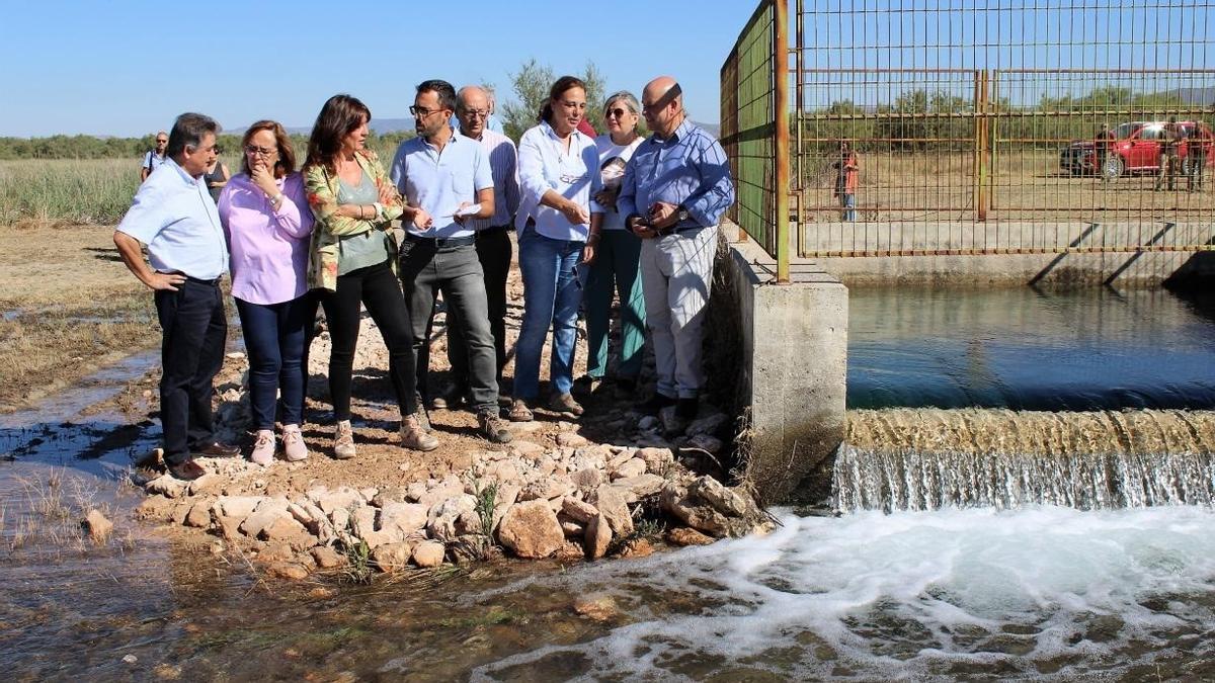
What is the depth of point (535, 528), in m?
5.480
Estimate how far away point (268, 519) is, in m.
5.562
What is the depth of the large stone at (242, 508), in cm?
567.6
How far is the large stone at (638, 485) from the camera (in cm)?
597.3
